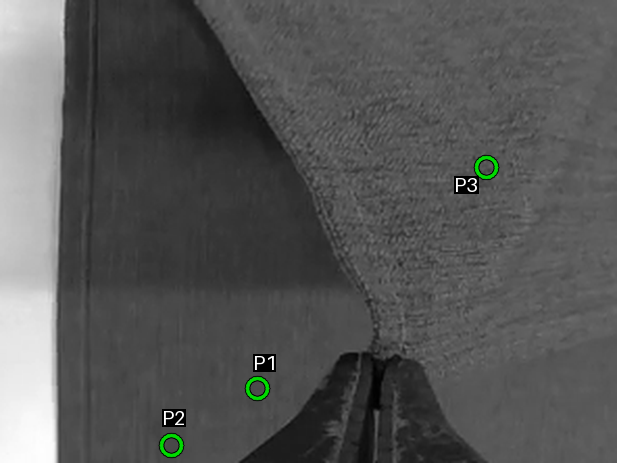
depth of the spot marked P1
11.3 in
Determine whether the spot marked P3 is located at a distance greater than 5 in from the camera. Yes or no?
yes
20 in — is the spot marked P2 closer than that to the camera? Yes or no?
yes
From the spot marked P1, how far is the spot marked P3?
4.7 in
